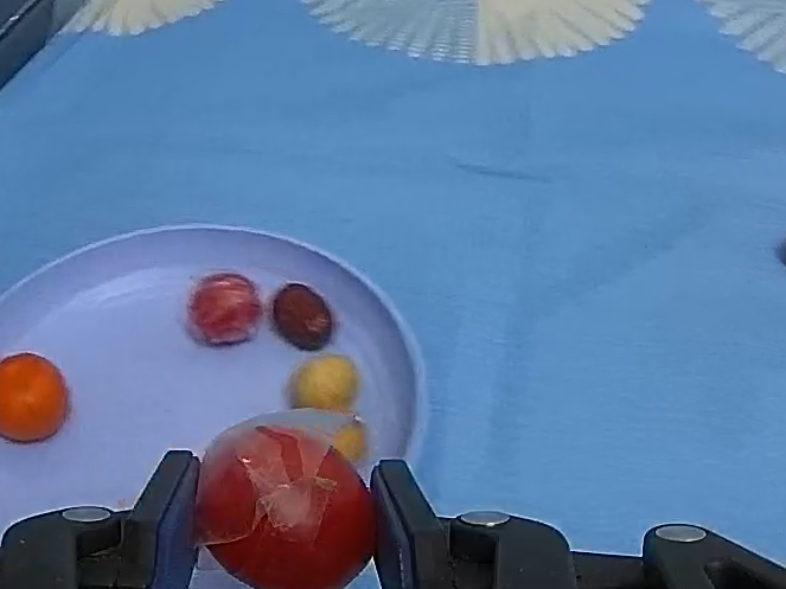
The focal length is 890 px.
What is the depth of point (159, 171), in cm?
49.5
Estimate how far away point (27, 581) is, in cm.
8.1
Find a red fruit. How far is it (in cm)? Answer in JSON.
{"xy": [285, 514], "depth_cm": 12.5}
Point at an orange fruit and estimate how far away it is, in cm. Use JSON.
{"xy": [21, 397], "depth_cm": 34.3}
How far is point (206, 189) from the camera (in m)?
0.479
